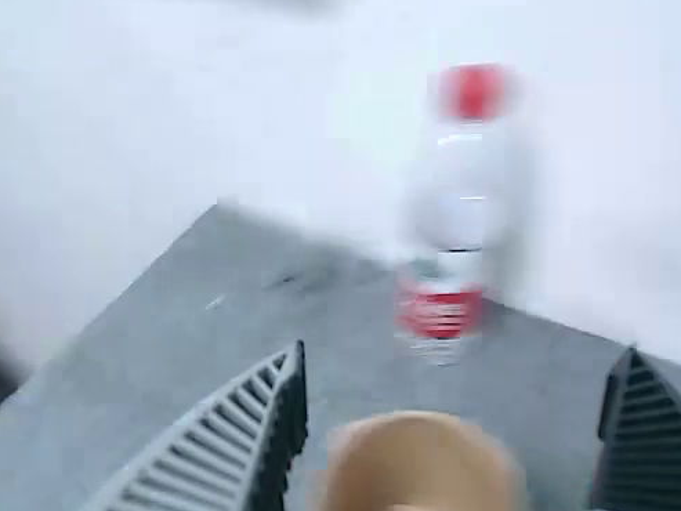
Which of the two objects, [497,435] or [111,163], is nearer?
[497,435]

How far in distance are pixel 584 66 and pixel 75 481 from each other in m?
0.359

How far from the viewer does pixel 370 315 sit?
1.440ft

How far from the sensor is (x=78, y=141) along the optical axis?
581 mm

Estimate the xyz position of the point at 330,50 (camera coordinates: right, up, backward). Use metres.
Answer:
(-0.006, 0.131, -0.400)

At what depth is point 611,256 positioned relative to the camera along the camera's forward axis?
0.403 metres

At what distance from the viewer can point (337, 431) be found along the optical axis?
0.387 meters

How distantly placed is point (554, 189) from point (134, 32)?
321mm

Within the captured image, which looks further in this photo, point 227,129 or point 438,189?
point 227,129

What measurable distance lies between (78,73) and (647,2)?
1.411ft

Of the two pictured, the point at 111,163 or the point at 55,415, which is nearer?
the point at 55,415

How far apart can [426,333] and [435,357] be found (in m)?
0.017

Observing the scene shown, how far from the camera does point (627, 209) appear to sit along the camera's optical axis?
1.228ft

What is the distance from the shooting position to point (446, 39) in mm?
357

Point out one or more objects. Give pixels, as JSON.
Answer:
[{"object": "blurred brown paper cup", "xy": [412, 492]}]

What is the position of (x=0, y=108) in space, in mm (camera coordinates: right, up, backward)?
(-320, 139, -601)

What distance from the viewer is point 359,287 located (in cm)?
45.2

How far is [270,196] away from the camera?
0.516m
